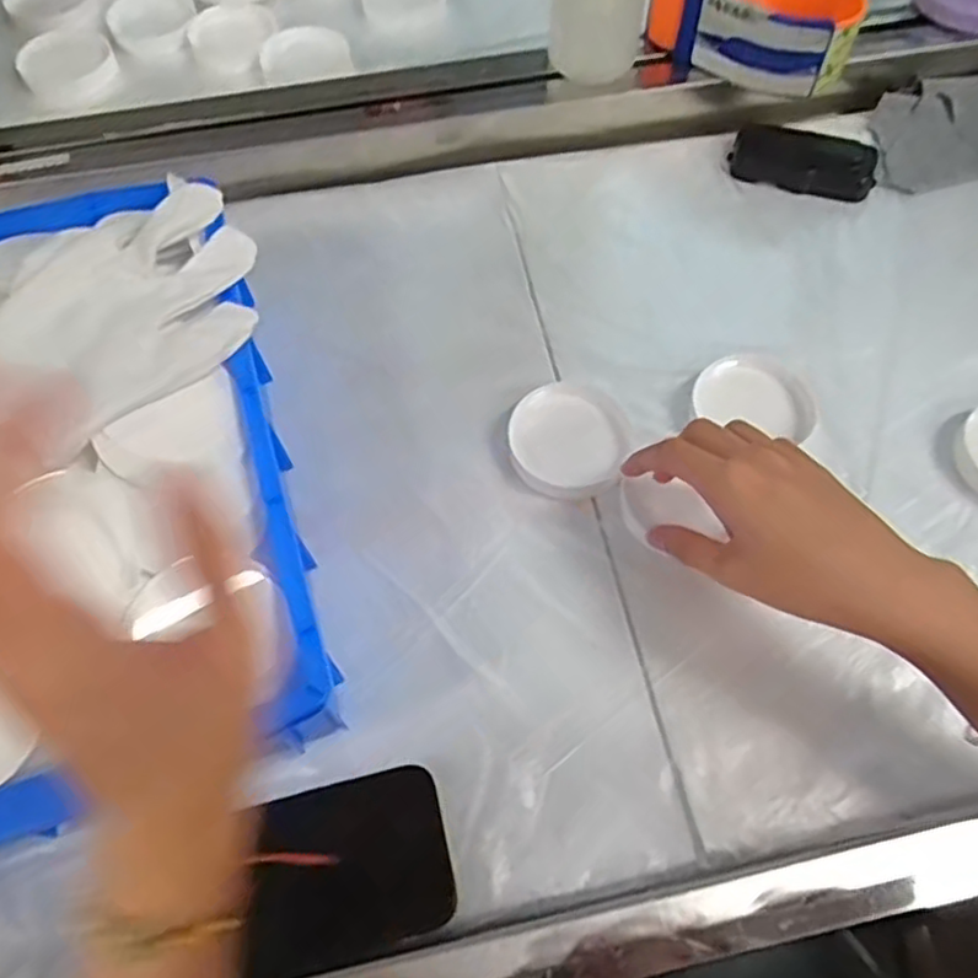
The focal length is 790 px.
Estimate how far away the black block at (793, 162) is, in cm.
61.7
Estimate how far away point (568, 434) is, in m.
0.50
